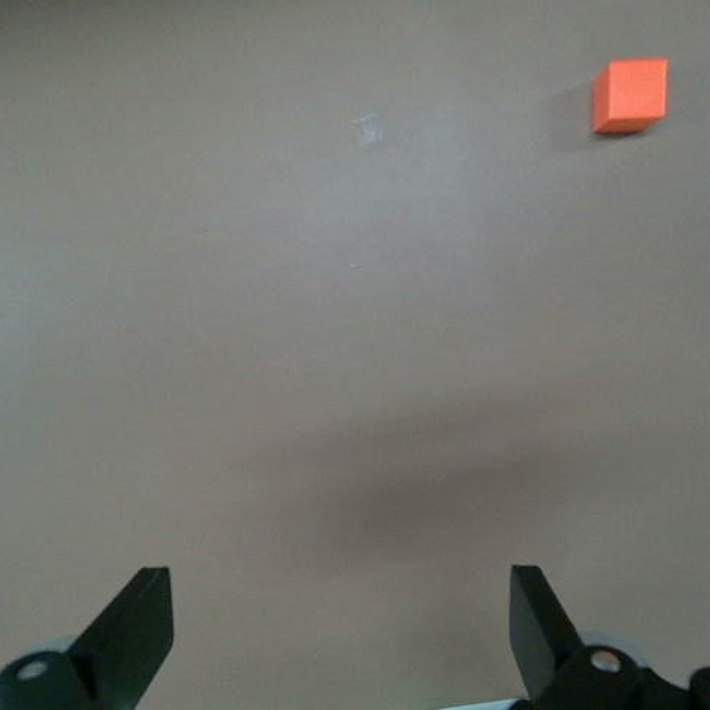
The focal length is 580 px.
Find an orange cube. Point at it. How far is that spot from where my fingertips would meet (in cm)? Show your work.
Where the fingertips would meet: pixel (342, 577), depth ≈ 16.4 cm
Orange cube: pixel (632, 85), depth ≈ 50.1 cm
Ahead = object depth − fingertip depth = 50.1 − 16.4 = 33.7 cm
Right of the fingertips ≈ 23.4 cm
Down from the fingertips ≈ -30.6 cm
Straight-line distance = √(ahead² + right² + down²) = √(33.7² + 23.4² + (-30.6)²) = 51.2 cm
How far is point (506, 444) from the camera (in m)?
0.605
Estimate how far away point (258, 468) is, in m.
0.628
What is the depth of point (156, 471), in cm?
63.7
